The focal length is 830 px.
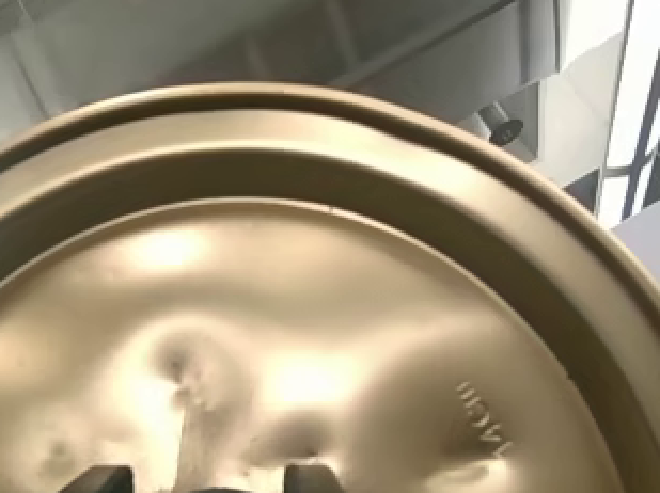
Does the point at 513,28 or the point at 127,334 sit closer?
the point at 127,334

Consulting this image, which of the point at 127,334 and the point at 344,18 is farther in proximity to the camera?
the point at 344,18

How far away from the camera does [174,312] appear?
0.469ft

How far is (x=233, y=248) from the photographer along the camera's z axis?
0.481 feet

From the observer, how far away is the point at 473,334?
14.2 cm

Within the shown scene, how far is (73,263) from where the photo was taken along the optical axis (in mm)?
146

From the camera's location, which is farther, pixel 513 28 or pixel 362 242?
pixel 513 28

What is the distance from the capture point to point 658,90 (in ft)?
5.52

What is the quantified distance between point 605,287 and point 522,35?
1917mm

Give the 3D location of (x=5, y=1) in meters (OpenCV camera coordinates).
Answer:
(-0.565, -0.426, 1.440)

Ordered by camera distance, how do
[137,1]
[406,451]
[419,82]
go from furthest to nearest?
1. [419,82]
2. [137,1]
3. [406,451]

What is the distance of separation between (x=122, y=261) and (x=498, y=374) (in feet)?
0.22

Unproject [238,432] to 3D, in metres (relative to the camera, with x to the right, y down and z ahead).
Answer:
(-0.015, 0.031, 0.137)

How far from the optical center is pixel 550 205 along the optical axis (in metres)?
0.14

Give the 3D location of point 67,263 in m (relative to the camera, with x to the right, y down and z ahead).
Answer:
(-0.047, 0.003, 0.146)

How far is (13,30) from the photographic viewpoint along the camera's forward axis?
148.8 centimetres

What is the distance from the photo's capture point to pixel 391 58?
6.145ft

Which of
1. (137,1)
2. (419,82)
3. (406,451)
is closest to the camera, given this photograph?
(406,451)

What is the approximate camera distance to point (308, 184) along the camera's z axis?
147 mm

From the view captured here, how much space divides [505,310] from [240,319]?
0.05m

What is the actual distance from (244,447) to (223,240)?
0.04m

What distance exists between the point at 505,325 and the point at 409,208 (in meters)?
0.03

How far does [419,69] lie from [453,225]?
1838 millimetres
